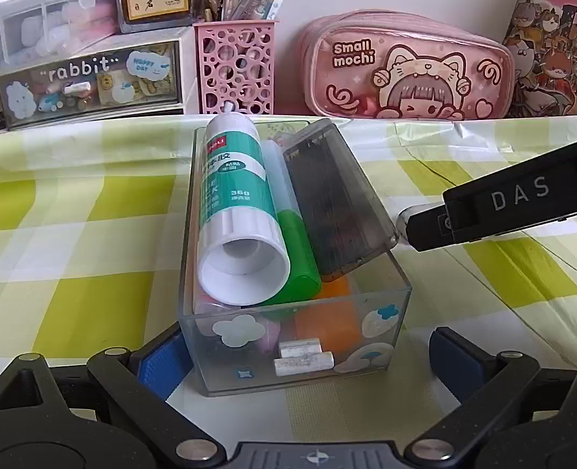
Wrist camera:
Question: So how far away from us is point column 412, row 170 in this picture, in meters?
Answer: 0.291 m

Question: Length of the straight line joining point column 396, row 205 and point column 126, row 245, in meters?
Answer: 0.167 m

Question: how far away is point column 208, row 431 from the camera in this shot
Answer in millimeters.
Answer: 127 mm

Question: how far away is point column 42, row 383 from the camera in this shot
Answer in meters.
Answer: 0.074 m

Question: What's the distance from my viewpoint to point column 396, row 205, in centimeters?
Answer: 25.0 cm

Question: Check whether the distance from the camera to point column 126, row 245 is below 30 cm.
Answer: yes

